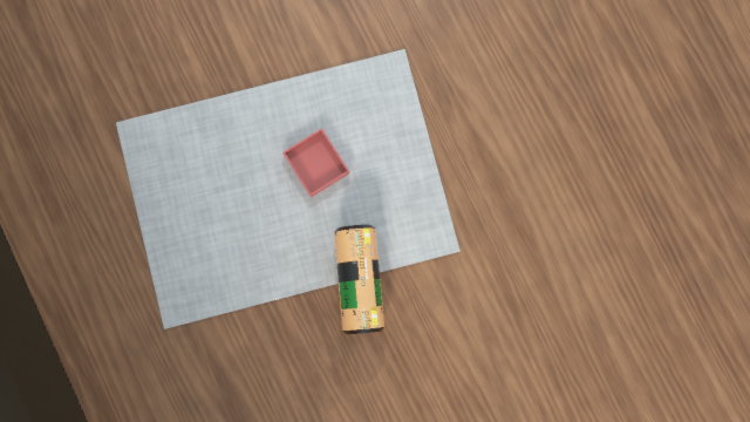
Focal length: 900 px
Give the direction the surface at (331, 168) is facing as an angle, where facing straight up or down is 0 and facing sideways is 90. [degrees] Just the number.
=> 0
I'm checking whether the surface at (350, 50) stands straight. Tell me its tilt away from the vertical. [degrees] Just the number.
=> 90
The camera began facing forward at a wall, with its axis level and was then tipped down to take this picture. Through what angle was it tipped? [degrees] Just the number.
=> 83
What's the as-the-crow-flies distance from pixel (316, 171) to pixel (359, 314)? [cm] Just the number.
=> 20
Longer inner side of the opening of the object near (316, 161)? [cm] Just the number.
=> 6
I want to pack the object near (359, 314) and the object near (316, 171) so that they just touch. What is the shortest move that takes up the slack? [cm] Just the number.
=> 6
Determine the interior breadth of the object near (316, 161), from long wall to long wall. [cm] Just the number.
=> 6
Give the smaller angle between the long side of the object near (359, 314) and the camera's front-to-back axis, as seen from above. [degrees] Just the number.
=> 9
